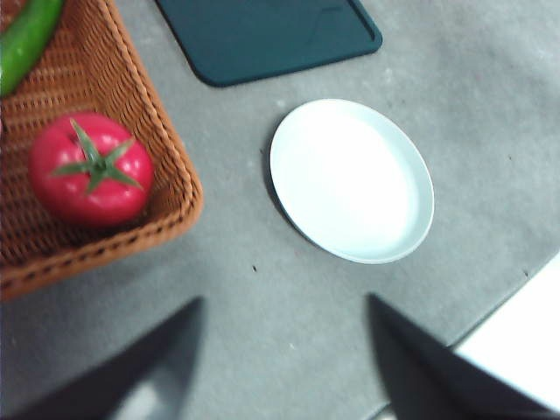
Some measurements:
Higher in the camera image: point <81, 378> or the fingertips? the fingertips
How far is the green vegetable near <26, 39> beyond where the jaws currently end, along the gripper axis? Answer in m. 0.25
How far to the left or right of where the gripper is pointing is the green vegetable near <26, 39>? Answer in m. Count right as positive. -0.21
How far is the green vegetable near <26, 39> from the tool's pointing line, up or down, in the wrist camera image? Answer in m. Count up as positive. +0.09
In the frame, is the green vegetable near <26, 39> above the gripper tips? yes
